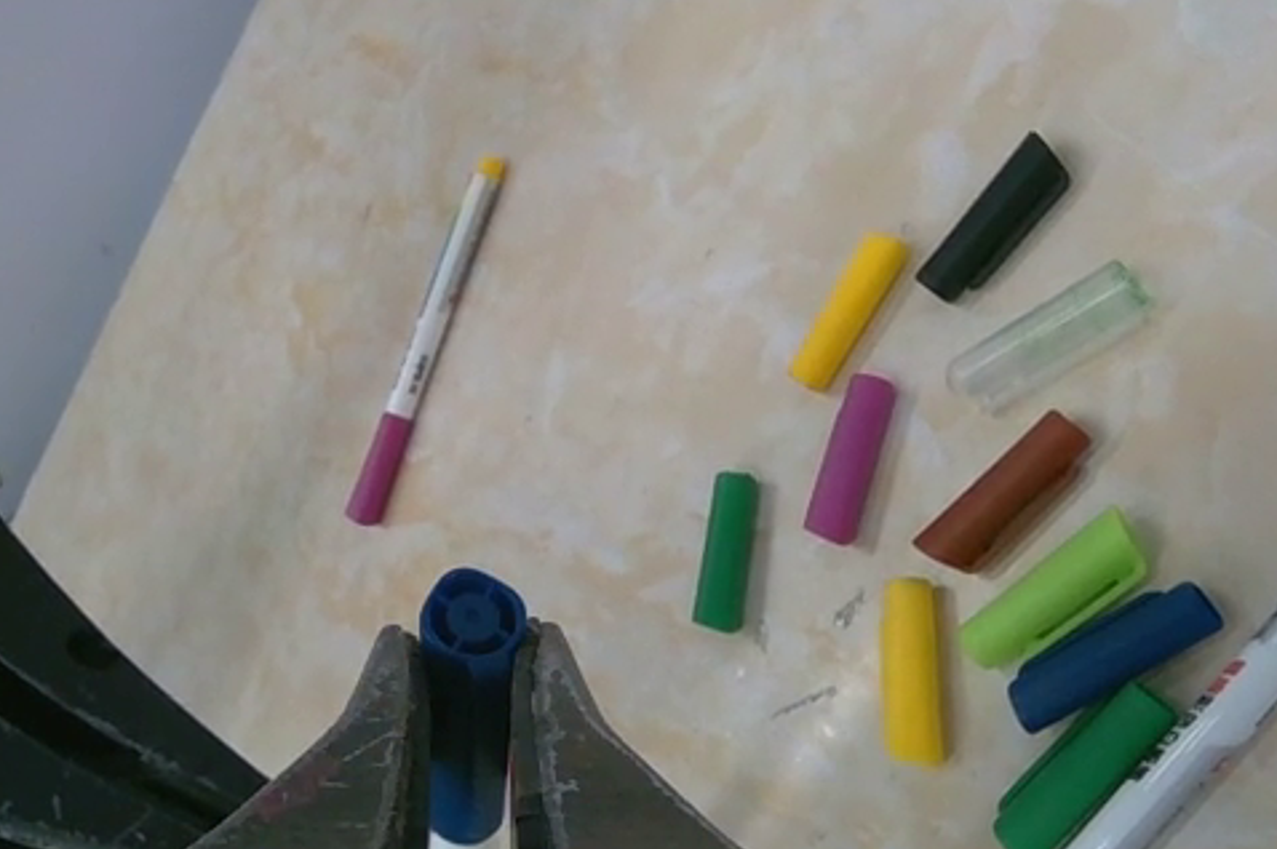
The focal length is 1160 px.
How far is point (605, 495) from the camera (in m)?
0.347
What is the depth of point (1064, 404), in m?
0.253
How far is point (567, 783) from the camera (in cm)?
9.3
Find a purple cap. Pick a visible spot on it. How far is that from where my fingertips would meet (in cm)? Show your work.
Where the fingertips would meet: at (485, 650), depth ≈ 14.9 cm
Purple cap: at (383, 471), depth ≈ 42.0 cm
Ahead = object depth - fingertip depth = 42.0 - 14.9 = 27.1 cm
Right of the fingertips ≈ -4.4 cm
Down from the fingertips ≈ -2.8 cm
Total distance = √(ahead² + right² + down²) = √(27.1² + (-4.4)² + (-2.8)²) = 27.6 cm
